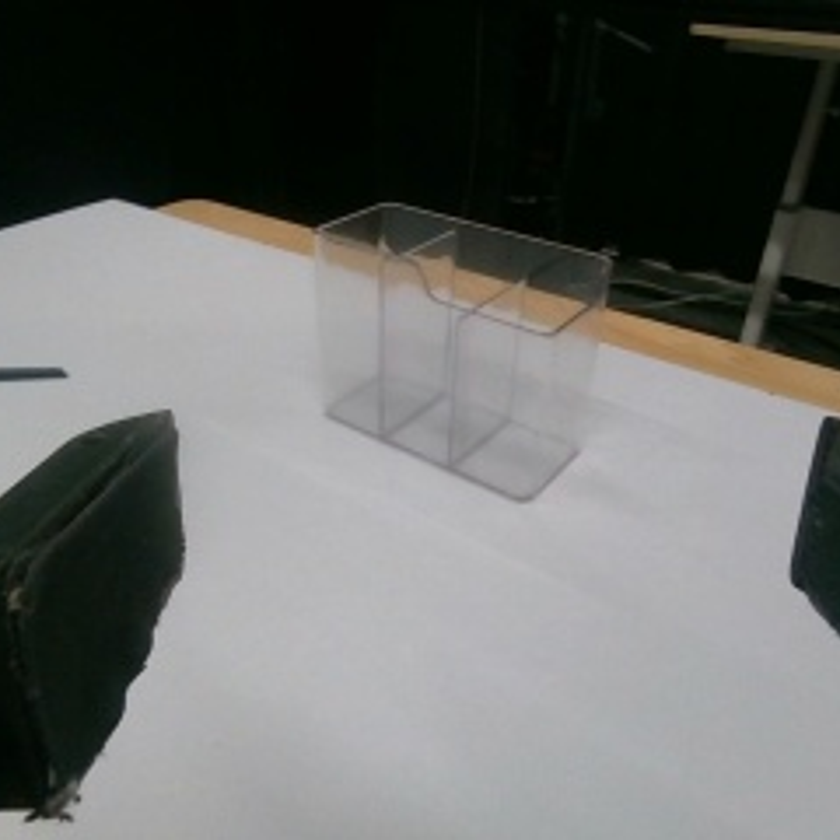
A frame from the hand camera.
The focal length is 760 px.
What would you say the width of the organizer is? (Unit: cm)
13.3

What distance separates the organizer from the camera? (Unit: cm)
32.9

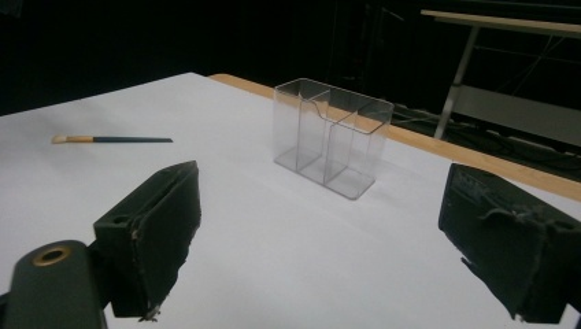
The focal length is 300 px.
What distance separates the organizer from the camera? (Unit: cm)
30.9

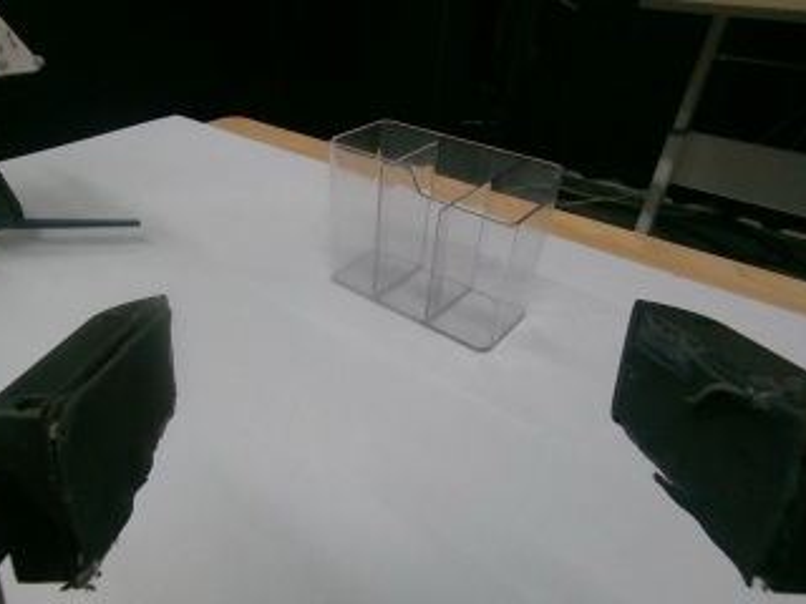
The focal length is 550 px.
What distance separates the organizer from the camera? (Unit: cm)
31.0

